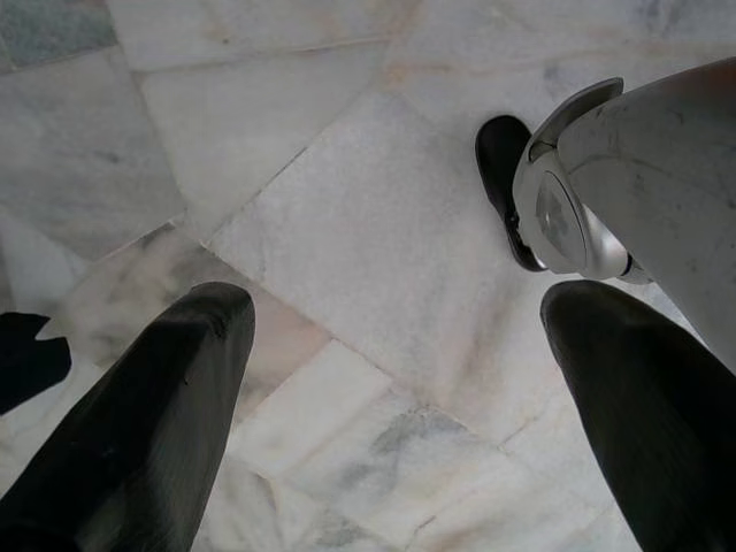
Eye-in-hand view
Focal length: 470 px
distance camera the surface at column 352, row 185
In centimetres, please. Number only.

60.1

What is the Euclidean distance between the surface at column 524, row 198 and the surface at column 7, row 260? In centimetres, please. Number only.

76.7

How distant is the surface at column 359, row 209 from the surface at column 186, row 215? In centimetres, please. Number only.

23.9

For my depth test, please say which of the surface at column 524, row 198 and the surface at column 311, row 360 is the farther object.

surface at column 311, row 360

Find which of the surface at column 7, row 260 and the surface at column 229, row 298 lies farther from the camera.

surface at column 7, row 260

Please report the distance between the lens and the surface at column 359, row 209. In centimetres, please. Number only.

60.9

